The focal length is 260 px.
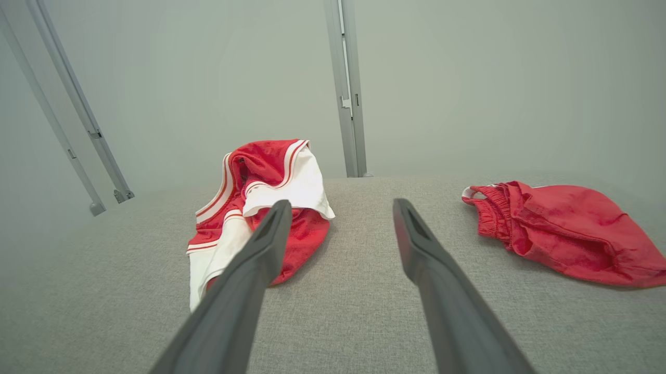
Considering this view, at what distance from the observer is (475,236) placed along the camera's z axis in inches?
12.39

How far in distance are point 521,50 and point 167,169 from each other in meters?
1.247

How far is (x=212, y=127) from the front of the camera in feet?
2.963

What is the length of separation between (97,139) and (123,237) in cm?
87.7

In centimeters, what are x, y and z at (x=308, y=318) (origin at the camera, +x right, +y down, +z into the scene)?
(-2.4, 12.9, 24.8)

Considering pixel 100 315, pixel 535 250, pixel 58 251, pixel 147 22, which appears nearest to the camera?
pixel 535 250

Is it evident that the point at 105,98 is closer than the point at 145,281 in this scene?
No

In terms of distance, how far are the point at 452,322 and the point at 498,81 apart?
2.651 ft

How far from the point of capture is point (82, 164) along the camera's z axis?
96.4cm

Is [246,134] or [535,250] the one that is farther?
[246,134]

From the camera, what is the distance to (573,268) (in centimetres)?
24.3

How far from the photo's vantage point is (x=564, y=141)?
704 mm

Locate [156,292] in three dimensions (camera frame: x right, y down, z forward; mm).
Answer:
(-215, 130, 307)

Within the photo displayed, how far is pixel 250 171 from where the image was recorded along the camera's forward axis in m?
0.371

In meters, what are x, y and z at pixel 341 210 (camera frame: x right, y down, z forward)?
(0.013, 0.039, 0.409)

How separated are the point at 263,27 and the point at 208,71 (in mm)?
236

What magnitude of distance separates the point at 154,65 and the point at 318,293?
0.977m

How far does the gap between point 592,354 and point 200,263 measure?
0.400 m

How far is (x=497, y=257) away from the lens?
280 millimetres

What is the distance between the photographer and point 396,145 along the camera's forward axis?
81.4 centimetres

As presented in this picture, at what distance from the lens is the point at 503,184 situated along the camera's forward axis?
32.6 centimetres

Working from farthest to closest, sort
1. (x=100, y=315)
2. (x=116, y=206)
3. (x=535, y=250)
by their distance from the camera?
1. (x=116, y=206)
2. (x=100, y=315)
3. (x=535, y=250)

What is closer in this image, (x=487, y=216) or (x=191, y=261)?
(x=487, y=216)
